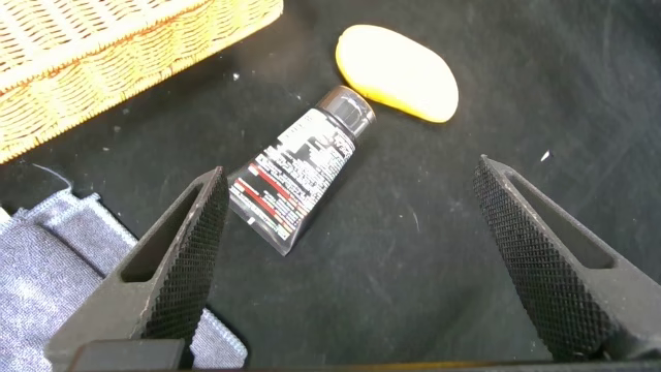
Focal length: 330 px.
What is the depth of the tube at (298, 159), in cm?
25.5
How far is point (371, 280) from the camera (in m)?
0.26
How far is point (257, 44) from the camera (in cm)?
30.2
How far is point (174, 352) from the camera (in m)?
0.06
